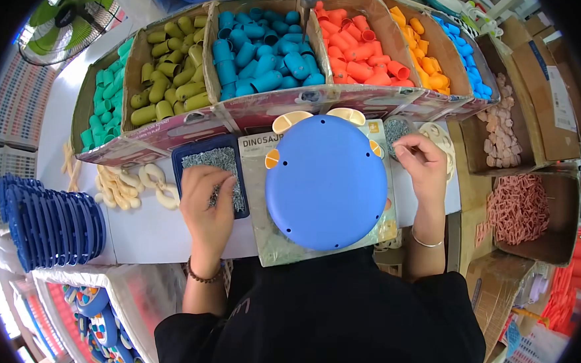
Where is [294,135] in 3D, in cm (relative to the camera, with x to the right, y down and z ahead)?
(0.4, -5.3, 22.9)

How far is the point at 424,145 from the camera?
0.21 metres

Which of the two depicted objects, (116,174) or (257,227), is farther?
(116,174)

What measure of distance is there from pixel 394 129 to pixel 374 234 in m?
0.18

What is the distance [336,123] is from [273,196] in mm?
112

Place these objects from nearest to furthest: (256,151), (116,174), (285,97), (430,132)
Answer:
(285,97) < (256,151) < (116,174) < (430,132)

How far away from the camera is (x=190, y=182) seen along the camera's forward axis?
21.4 centimetres

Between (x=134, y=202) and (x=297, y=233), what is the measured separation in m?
0.33

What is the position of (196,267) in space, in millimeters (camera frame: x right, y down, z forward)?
(-124, 112, 230)

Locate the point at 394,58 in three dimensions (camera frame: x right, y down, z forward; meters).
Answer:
(0.159, -0.192, 0.242)

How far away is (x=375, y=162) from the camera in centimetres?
22.9

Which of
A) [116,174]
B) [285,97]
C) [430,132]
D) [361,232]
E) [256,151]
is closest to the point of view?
[285,97]

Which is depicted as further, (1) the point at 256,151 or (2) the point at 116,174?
(2) the point at 116,174

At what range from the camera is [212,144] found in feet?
0.95

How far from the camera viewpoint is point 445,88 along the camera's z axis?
252 millimetres

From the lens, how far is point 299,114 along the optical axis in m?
0.24

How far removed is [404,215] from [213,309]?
38.2cm

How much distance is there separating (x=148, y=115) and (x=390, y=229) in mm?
369

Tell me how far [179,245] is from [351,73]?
1.296 ft

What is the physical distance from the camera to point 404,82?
0.22m

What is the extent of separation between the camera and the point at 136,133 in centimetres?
18.3

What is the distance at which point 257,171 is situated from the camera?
26.6 cm

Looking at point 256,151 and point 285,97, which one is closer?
point 285,97
